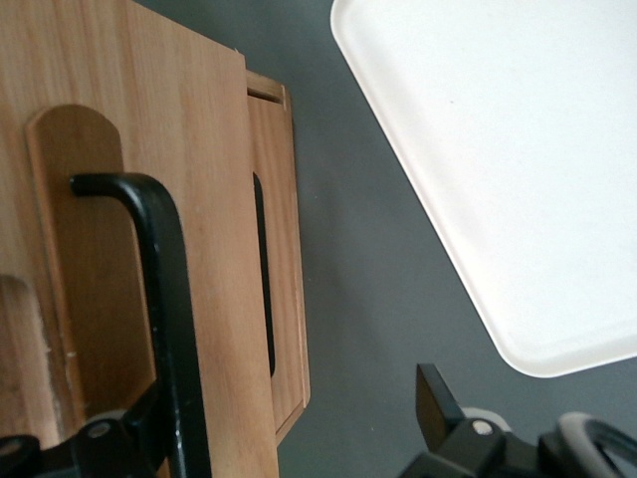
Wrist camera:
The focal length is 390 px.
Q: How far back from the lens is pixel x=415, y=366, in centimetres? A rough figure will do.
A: 39 cm.
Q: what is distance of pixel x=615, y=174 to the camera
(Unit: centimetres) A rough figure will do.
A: 29 cm.
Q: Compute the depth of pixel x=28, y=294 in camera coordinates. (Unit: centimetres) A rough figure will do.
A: 12 cm.
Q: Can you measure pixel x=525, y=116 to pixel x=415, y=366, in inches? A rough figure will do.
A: 10 in.
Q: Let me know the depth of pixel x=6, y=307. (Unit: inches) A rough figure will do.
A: 5 in.
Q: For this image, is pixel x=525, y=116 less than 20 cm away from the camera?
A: No.
